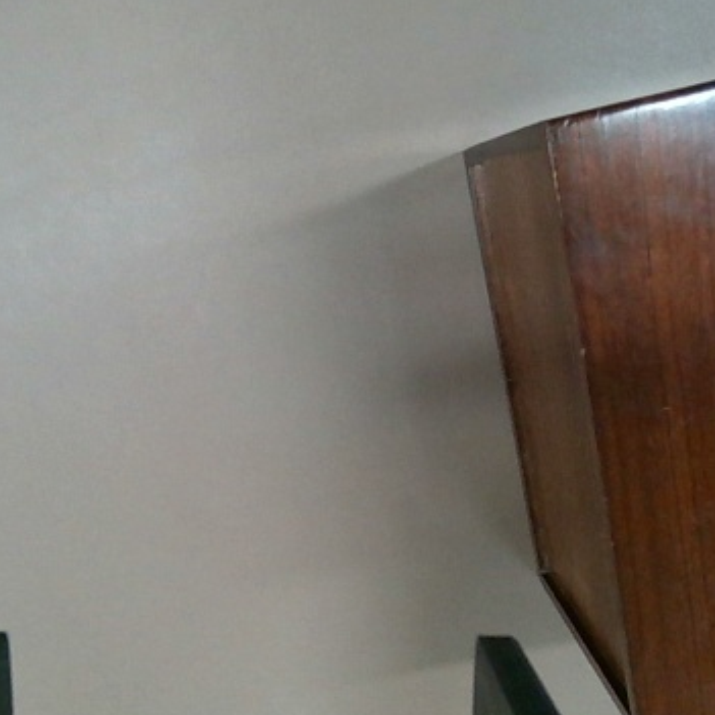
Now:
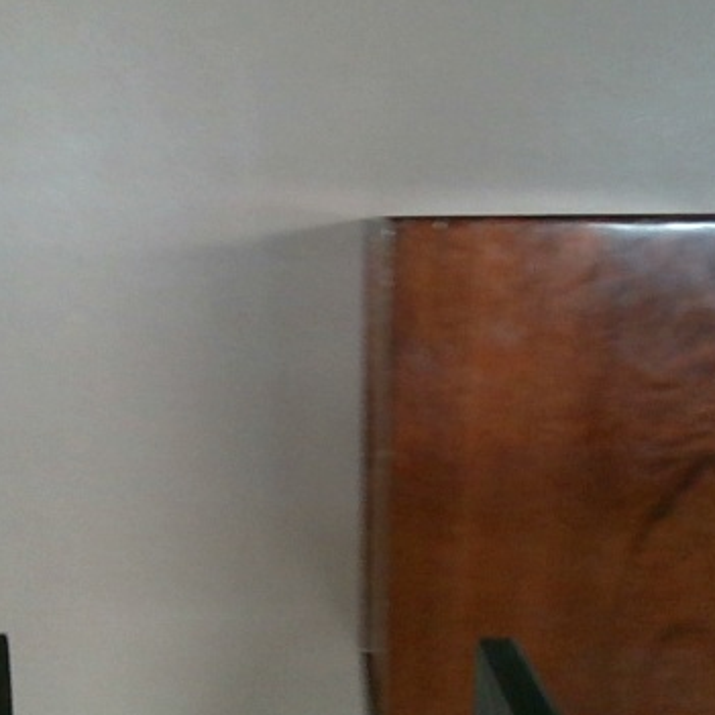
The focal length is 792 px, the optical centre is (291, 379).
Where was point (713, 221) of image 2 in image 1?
out of view
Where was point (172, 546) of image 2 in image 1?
[335, 511]
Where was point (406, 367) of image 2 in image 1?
[589, 262]
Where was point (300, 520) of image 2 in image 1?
[455, 459]
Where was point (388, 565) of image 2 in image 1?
[603, 459]
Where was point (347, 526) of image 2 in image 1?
[502, 455]
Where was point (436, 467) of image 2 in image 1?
[635, 353]
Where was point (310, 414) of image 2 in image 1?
[446, 353]
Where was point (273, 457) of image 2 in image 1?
[418, 402]
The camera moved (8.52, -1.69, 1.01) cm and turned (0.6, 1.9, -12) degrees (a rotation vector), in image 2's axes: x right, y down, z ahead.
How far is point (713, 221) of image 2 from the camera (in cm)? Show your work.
Same point in image 1: out of view, so can't triangulate
Depth ≈ 36.1 cm
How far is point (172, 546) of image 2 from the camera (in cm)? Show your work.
Same point in image 1: (335, 511)
Lens distortion: small
With the camera's turn undone = (335, 511) rotated by (-0.6, -1.9, 12) degrees = (280, 523)
Disparity in x = 280 - 172 = 108 px
Pixels from centre = 280 - 291 = -11 px
Depth = (focal length × move right - pixels from centre × move ahead) / disparity = (792 × 8.52 - (-11) × 1.01) / 108 = (6747.84 - (-11.11)) / 108 = 6758.95 / 108 = 62.6 cm
